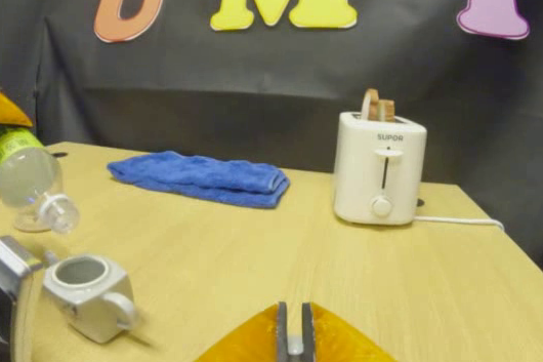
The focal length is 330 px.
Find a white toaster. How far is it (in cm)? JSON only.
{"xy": [381, 146], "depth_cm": 43.3}
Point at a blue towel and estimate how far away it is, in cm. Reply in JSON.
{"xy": [244, 184], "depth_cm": 55.0}
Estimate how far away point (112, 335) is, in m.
0.191
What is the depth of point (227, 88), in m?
0.715
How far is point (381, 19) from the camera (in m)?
0.589
